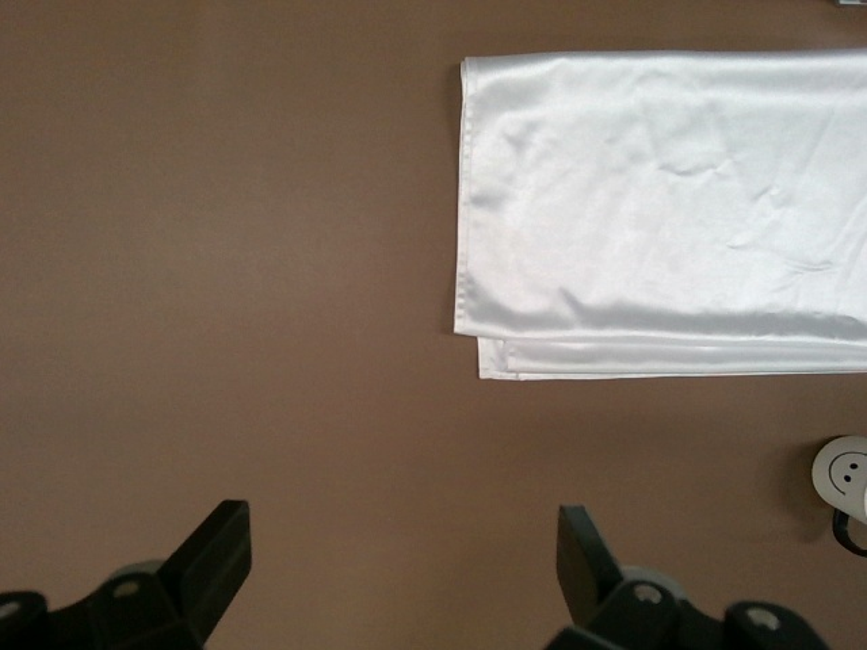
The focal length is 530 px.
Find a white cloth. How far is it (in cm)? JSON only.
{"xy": [664, 206], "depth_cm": 58.9}
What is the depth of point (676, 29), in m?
0.579
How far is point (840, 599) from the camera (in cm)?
62.2
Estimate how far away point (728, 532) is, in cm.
61.7
